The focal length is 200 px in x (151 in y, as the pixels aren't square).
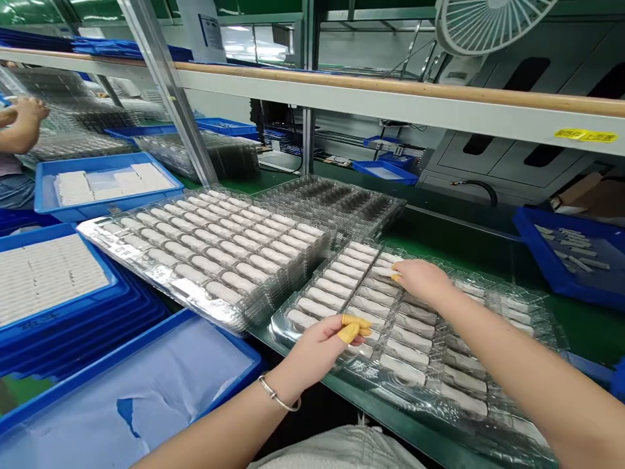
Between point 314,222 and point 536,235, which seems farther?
point 536,235

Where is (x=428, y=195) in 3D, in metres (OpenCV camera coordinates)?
(0.814, -0.357, 1.330)

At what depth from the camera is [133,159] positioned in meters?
1.143

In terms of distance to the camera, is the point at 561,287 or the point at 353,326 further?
the point at 561,287

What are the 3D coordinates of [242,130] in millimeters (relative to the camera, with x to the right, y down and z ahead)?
(-612, -1239, 1901)

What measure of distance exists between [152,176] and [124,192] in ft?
0.537

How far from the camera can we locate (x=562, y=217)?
0.912 meters

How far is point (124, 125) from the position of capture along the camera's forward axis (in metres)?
1.599

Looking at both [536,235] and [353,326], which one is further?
[536,235]

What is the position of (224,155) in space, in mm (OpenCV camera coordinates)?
(-404, -497, 1011)

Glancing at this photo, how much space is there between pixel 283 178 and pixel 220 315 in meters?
0.970

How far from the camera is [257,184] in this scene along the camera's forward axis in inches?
43.13

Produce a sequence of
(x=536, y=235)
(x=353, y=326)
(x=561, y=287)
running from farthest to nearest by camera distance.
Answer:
(x=536, y=235) → (x=561, y=287) → (x=353, y=326)

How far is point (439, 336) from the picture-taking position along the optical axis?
0.358 metres

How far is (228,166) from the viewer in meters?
1.028

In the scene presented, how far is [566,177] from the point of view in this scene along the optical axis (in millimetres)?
1004

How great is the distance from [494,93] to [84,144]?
5.884 feet

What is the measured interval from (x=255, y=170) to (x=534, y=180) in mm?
1608

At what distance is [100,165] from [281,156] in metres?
0.992

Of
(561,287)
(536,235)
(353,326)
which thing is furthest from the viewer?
(536,235)

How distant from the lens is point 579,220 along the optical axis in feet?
2.885

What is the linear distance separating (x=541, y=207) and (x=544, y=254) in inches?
36.71

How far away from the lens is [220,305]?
381 mm
